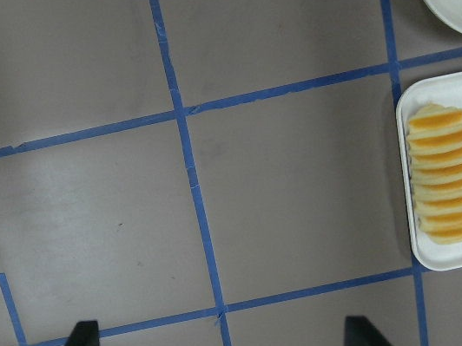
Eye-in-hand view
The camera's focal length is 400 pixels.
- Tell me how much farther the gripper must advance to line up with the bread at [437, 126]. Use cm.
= 26.5
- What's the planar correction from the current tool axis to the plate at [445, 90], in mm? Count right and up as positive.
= [+269, +127]
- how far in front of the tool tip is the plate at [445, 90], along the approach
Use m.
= 0.301
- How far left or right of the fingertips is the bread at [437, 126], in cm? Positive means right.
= +24.1
